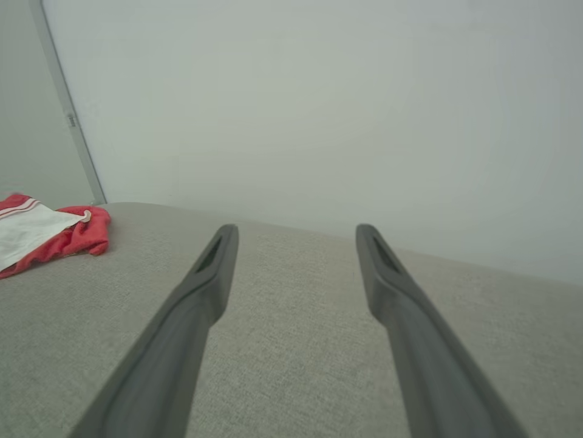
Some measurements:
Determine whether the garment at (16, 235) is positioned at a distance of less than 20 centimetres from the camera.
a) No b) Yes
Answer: a
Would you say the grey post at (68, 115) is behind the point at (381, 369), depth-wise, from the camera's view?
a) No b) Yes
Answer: b
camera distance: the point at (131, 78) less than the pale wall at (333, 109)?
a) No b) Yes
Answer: a
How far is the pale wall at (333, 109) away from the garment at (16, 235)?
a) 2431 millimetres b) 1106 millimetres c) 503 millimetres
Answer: c
